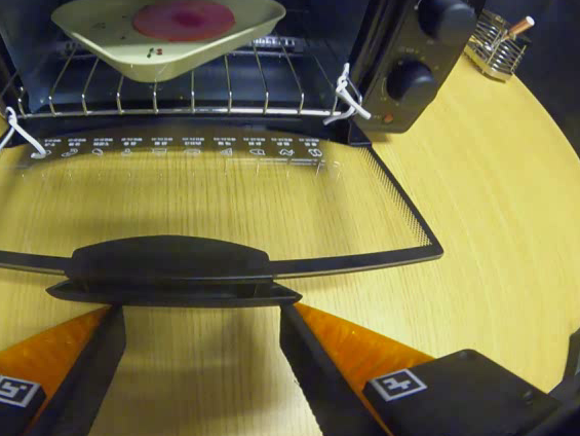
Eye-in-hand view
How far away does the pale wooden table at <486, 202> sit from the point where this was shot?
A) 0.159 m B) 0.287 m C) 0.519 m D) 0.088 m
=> B
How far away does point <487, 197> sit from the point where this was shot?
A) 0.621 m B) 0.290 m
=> B
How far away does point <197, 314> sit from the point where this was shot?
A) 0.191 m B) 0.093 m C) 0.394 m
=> A
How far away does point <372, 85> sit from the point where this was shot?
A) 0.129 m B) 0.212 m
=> B
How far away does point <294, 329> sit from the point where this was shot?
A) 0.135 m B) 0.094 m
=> A
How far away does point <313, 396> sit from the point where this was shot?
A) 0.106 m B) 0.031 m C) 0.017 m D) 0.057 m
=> A
